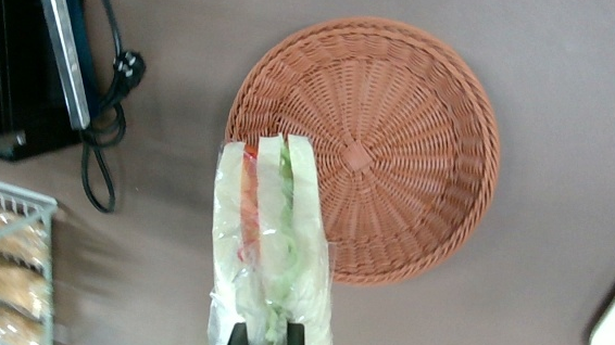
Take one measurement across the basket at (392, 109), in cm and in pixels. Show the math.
Physical size ≈ 28.4 cm
Opposite edges: (294, 34), (458, 246)
Apparent size = √((458 − 294)² + (246 − 34)²) = 268 px
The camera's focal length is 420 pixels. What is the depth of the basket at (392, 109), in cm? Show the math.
Distance from the camera = focal length × physical size / apparent size = 420 × 28.4 / 268 = 44.5 cm
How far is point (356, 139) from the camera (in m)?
0.486
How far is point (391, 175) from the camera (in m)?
0.490
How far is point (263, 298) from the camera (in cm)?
17.1
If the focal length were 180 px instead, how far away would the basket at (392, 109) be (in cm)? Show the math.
Distance from the camera = focal length × physical size / apparent size = 180 × 28.4 / 268 = 19.1 cm
